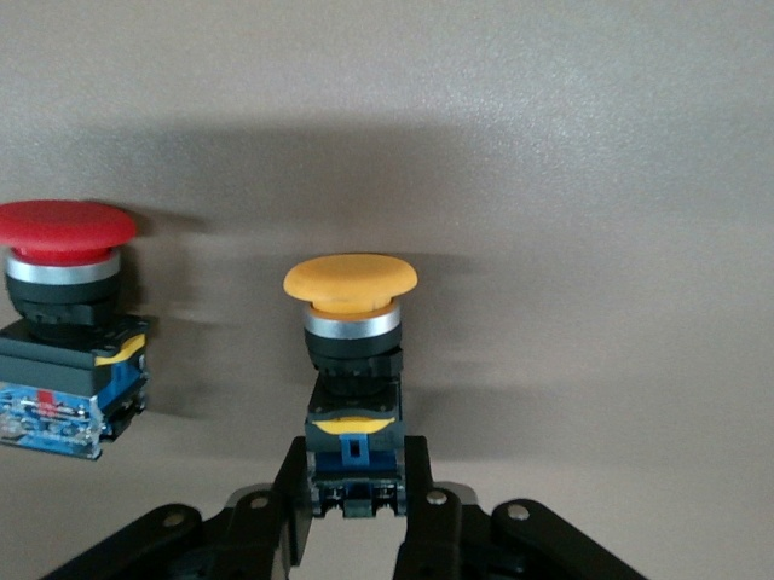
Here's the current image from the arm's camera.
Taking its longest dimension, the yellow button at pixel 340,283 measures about 3.9 cm.
